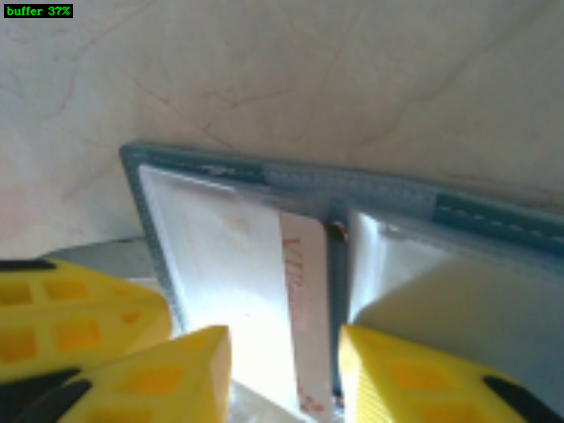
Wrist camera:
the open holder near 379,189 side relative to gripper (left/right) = right
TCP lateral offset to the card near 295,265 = right: 0.3 centimeters
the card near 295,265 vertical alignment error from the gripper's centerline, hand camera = up: 1.9 centimeters
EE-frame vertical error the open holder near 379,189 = up: 4.3 centimeters
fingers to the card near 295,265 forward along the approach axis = 0.8 centimeters
